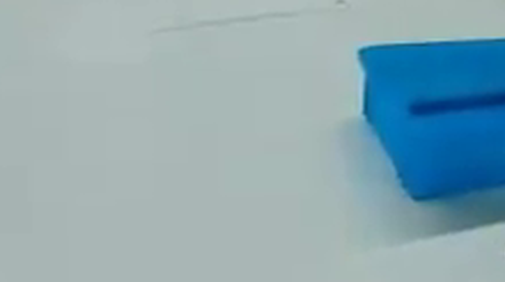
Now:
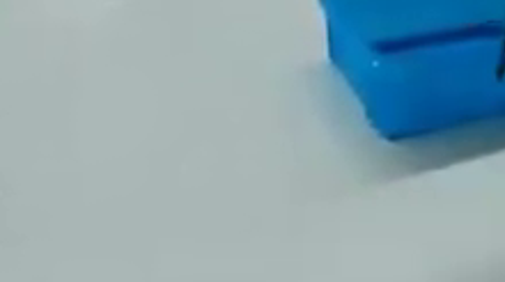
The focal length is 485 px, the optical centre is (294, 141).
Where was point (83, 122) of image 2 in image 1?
[117, 154]
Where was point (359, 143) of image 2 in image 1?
[386, 200]
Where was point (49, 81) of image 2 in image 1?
[84, 109]
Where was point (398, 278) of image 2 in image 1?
out of view
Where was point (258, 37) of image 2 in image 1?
[293, 88]
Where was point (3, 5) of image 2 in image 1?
[40, 26]
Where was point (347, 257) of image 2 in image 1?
out of view
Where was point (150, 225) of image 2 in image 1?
[179, 263]
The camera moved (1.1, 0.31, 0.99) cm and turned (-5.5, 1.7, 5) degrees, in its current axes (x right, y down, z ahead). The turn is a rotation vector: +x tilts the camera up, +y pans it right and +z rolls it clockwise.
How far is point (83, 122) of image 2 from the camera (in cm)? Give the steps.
In image 1: (117, 154)
Lens distortion: too large to triangulate
Depth by eye: about 31.7 cm
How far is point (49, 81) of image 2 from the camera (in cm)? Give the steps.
In image 1: (84, 109)
Lens distortion: too large to triangulate
Depth by eye: about 36.8 cm
